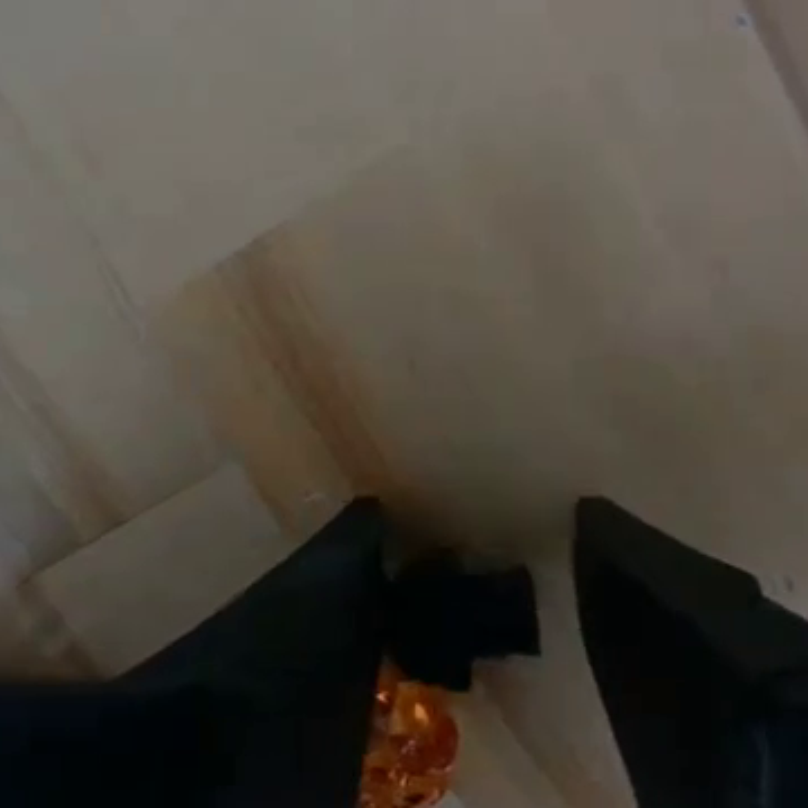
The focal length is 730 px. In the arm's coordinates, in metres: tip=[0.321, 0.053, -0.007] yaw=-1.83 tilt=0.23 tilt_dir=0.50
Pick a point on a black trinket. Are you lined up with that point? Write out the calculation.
Black trinket: pixel (458, 618)
Spot straight below the gripper: (496, 537)
Gap right in the picture ≈ -0.005 m
Gap up in the picture ≈ -0.006 m
Picture right, in the arm's axes = (cos(yaw), sin(yaw)) = (cos(-1.83), sin(-1.83)) = (-0.256, -0.967)
Picture up, in the arm's axes = (-sin(yaw), cos(yaw)) = (0.967, -0.256)
Move = gap right × picture right + gap up × picture up = -0.005 × (-0.256, -0.967) + (-0.006) × (0.967, -0.256) = (-0.005, 0.006) m
Target = tip + move = (0.321, 0.053) + (-0.005, 0.006) = (0.316, 0.059) m
Distance to move = √((-0.005)² + 0.006²) = 0.008 m
Lined up (within 0.02 m)? 0.008 < 0.02, so yes
